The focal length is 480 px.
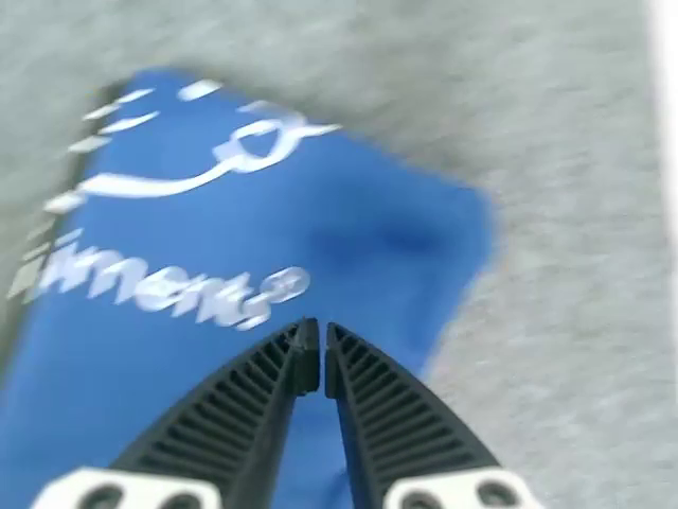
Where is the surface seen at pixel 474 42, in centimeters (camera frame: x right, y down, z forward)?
(6.8, -11.5, 26.1)

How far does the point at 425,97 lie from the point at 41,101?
17.5cm

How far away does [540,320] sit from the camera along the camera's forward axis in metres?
0.272

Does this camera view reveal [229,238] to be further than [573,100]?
No

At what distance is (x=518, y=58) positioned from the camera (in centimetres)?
26.7

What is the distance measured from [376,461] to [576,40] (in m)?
0.284

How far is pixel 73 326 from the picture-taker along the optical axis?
16.2 centimetres

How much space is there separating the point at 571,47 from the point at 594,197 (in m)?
0.088

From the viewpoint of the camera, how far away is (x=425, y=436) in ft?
0.293

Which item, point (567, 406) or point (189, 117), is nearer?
point (189, 117)

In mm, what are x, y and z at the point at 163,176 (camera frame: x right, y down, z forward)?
(-70, -29, 179)

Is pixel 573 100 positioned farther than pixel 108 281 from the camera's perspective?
Yes

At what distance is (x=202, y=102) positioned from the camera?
0.188 meters

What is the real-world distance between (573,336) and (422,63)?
17.7 cm

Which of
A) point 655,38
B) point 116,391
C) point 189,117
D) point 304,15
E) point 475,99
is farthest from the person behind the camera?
point 655,38

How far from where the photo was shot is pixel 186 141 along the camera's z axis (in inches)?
7.24

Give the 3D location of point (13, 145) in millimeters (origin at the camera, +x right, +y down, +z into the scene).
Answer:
(-133, -43, 188)

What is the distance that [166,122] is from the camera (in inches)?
7.24

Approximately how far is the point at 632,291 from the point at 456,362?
12.6cm

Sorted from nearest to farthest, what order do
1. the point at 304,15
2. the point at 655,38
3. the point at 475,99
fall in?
the point at 304,15
the point at 475,99
the point at 655,38

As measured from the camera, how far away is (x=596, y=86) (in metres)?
0.284

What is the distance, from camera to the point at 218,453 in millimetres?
85
